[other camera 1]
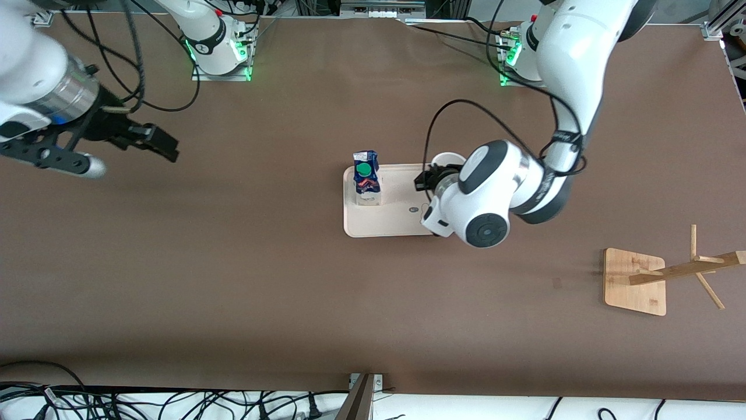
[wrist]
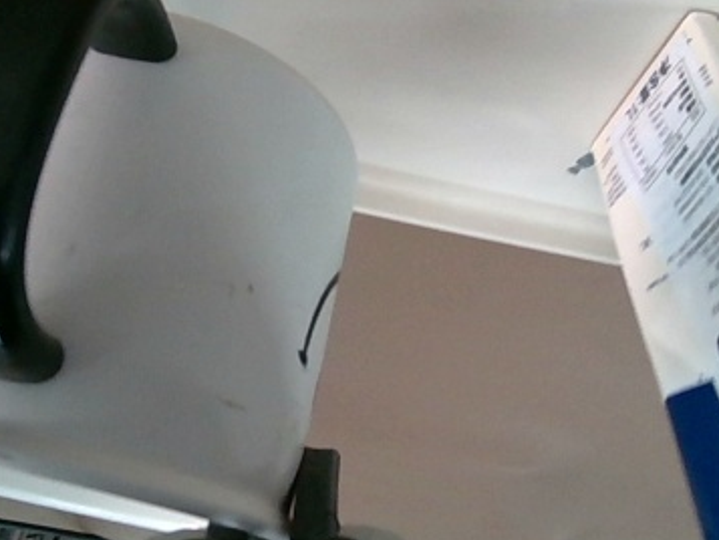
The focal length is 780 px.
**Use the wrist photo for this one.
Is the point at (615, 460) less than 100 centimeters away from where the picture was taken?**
Yes.

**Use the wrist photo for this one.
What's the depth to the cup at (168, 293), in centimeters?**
Somewhere near 12.4 centimeters.

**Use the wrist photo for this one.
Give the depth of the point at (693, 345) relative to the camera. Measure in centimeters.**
Approximately 23.9 centimeters.

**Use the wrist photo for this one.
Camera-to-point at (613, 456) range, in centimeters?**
Roughly 53.0 centimeters from the viewpoint.

